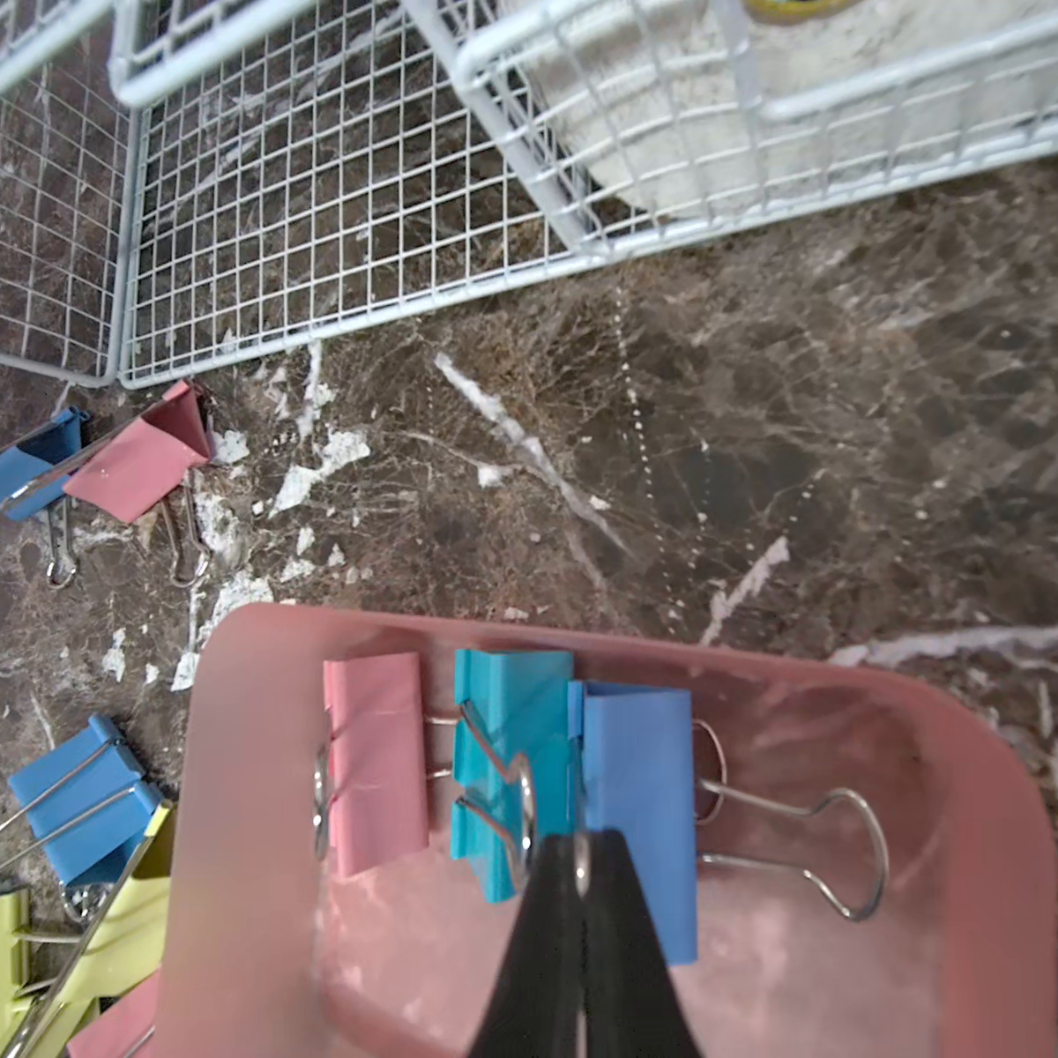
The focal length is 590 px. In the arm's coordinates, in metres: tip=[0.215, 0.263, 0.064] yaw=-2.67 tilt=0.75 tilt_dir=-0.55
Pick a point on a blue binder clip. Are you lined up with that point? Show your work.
Blue binder clip: pixel (640, 778)
Where the gripper would land if lowered vertically: (643, 812)
Offset right in the image: about -0.001 m
Offset up in the image: about 0.007 m
Image right, in the arm's axes = (cos(yaw), sin(yaw)) = (cos(-2.67), sin(-2.67)) = (-0.891, -0.454)
Image up, in the arm's axes = (-sin(yaw), cos(yaw)) = (0.454, -0.891)
Move = offset right * image right + offset up * image up = -0.001 * (-0.891, -0.454) + 0.007 * (0.454, -0.891) = (0.004, -0.006) m
New position = tip + move = (0.215, 0.263) + (0.004, -0.006) = (0.219, 0.257) m
Length of the move = sqrt(0.004^2 + (-0.006)^2) = 0.007 m
Lined up (within 0.02 m)? 0.007 < 0.02, so yes
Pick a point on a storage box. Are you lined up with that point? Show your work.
Storage box: pixel (247, 734)
Where the gripper would land if lowered vertically: (643, 812)
Offset right in the image: about -0.114 m
Offset up in the image: about 0.008 m
Image right, in the arm's axes = (cos(yaw), sin(yaw)) = (cos(-2.67), sin(-2.67)) = (-0.891, -0.454)
Image up, in the arm's axes = (-sin(yaw), cos(yaw)) = (0.454, -0.891)
Move = offset right * image right + offset up * image up = -0.114 * (-0.891, -0.454) + 0.008 * (0.454, -0.891) = (0.105, 0.045) m
New position = tip + move = (0.215, 0.263) + (0.105, 0.045) = (0.320, 0.308) m
Length of the move = sqrt(0.105^2 + 0.045^2) = 0.114 m
Lined up (within 0.02 m)? 0.114 >= 0.02, so no
